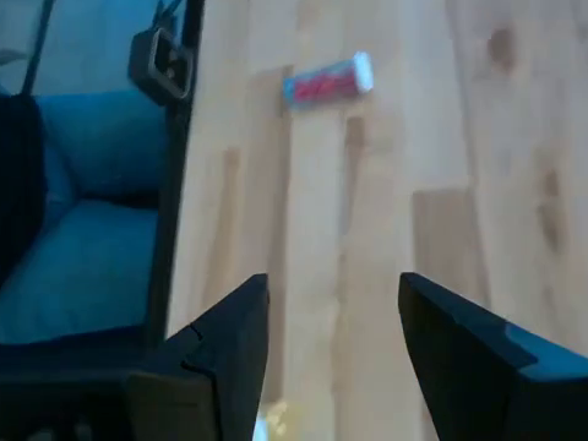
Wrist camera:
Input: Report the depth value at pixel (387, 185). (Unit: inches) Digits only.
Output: 10.7
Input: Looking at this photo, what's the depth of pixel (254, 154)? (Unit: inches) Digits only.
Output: 12.4
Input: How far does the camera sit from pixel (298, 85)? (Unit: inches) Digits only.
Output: 12.1
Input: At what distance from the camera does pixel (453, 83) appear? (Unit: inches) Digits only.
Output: 10.9
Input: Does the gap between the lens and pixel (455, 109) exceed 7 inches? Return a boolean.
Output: True
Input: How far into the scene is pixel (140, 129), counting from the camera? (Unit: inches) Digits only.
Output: 22.2
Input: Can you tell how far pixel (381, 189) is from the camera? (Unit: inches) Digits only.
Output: 10.7
